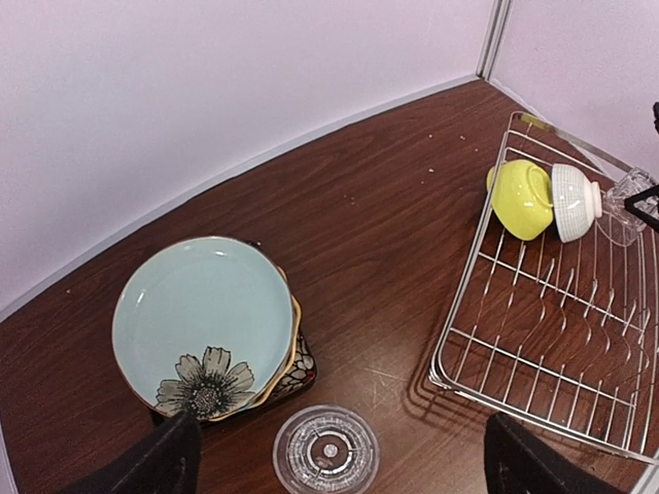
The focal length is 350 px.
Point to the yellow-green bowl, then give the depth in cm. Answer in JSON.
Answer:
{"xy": [520, 198], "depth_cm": 37.7}

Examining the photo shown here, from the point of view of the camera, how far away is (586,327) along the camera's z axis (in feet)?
1.222

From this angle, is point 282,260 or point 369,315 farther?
point 282,260

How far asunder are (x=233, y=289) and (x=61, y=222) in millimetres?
312

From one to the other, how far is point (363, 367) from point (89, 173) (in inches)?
17.11

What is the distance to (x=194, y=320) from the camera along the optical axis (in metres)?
0.331

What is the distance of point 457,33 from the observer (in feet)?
1.877

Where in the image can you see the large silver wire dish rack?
(546, 334)

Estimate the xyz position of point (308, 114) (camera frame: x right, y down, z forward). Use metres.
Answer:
(-0.050, -0.238, 0.543)

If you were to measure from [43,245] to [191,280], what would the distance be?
0.967 feet

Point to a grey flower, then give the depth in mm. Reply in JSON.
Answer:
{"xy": [206, 387], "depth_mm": 298}

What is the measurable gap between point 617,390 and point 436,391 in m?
0.257

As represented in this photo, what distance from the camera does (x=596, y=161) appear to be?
54.1 cm

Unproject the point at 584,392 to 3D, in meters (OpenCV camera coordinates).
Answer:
(0.301, 0.166, 0.329)

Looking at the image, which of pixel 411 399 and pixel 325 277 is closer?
pixel 411 399

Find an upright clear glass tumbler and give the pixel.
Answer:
[325, 450]

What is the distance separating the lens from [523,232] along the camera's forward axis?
396mm

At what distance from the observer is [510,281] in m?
0.411

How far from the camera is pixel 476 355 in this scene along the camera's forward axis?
14.33 inches

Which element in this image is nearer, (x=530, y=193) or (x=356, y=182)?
(x=530, y=193)

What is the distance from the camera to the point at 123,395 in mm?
339
